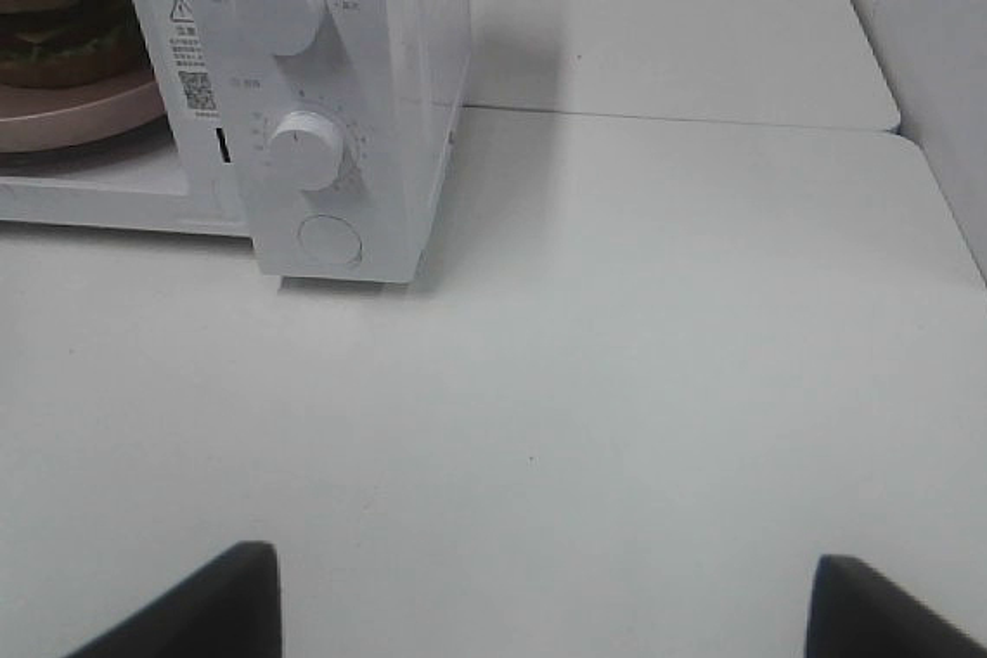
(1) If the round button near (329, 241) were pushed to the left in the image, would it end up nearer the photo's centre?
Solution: no
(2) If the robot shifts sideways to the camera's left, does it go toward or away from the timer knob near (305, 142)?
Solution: toward
